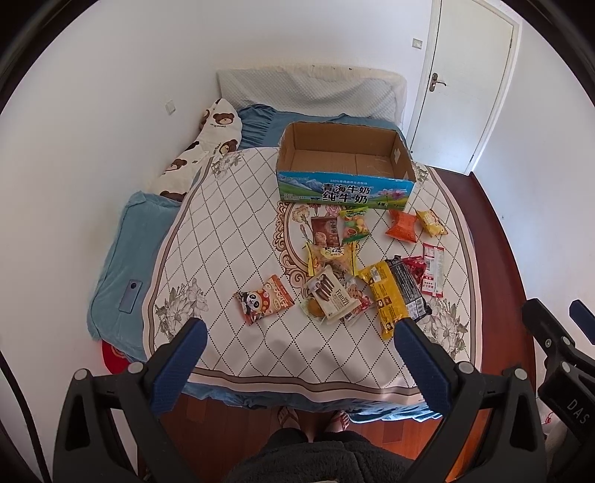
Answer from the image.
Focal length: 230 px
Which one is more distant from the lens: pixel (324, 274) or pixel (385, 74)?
pixel (385, 74)
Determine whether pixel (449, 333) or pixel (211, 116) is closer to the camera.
pixel (449, 333)
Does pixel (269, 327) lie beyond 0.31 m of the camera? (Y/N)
Y
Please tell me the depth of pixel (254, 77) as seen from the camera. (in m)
approximately 1.37 m
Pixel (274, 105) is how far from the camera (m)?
approximately 1.55 m
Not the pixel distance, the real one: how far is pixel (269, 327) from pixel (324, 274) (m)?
approximately 0.17 m
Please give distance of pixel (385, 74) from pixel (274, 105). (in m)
approximately 0.92 m
